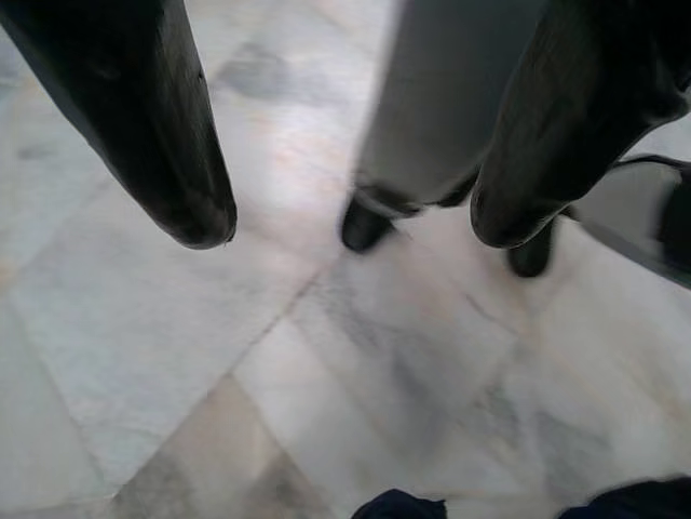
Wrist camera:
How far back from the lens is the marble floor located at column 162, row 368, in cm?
The marble floor located at column 162, row 368 sits about 60.0 cm away.
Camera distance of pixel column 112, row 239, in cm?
It's about 61.4 cm away.
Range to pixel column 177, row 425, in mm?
It's 595 mm away.
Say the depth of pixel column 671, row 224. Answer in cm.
The depth is 29.2 cm.
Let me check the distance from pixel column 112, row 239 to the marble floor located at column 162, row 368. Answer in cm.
~19.7 cm
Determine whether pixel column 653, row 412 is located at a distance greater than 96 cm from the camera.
Nope.
